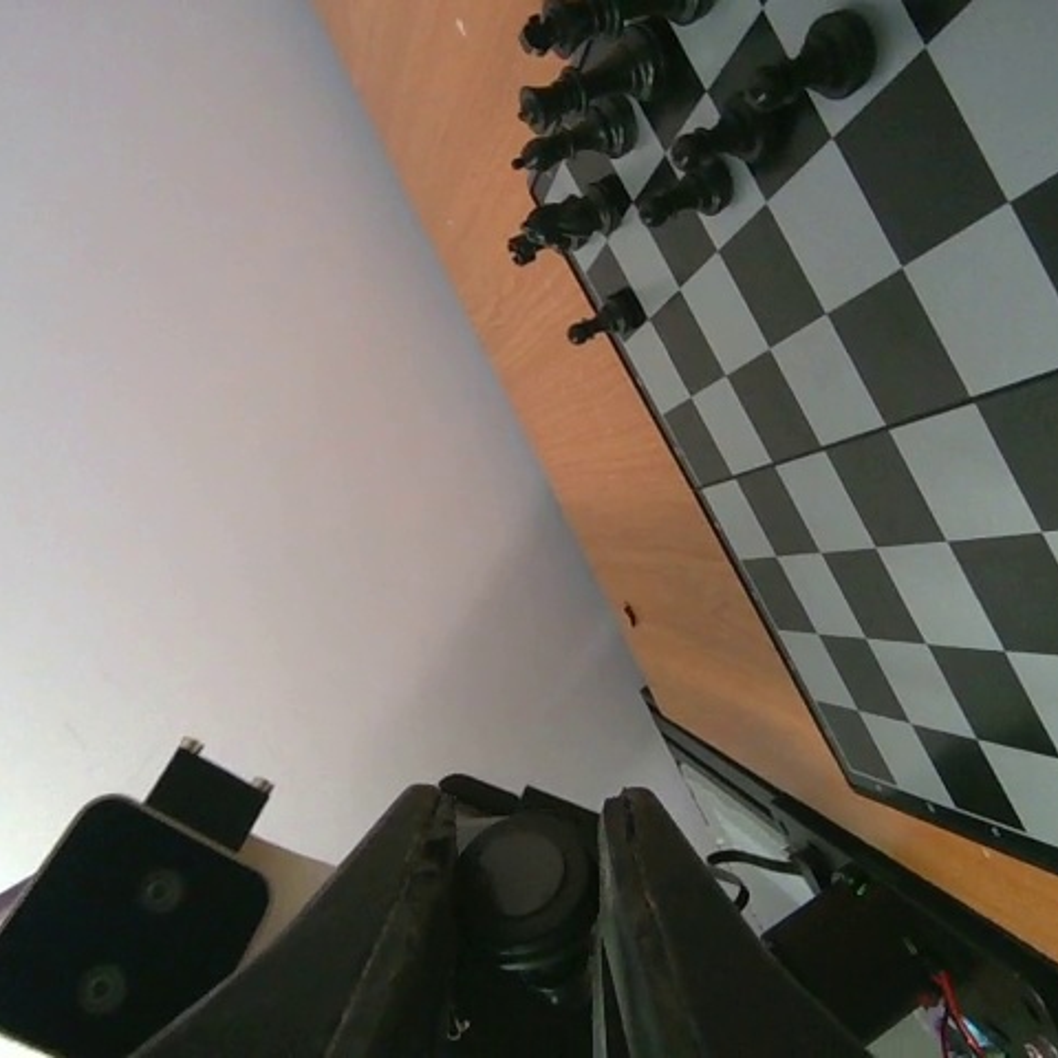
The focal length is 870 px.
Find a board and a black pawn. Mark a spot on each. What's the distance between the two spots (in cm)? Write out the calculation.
Board: at (931, 369), depth ≈ 19.1 cm
Black pawn: at (706, 188), depth ≈ 22.4 cm
Offset across the image ≈ 6.8 cm
Depth offset = 22.4 - 19.1 = 3.3 cm
Total distance = sqrt(offset across the image^2 + depth offset^2) = sqrt(6.8^2 + 3.3^2) = 7.6 cm
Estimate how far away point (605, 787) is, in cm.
70.5
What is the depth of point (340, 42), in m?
0.551
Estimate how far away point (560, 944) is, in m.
0.088
